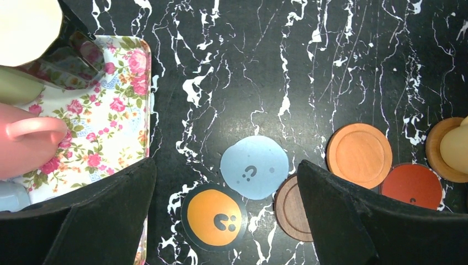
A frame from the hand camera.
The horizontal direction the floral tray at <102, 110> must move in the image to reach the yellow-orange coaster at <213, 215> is right.
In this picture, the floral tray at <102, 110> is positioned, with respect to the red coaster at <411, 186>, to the left.
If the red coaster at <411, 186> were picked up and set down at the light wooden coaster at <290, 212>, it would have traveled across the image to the left.
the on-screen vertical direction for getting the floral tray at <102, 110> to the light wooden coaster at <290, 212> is down
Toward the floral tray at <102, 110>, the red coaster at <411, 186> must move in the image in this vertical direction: up.
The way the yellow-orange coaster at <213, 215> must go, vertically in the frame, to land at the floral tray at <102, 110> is up.
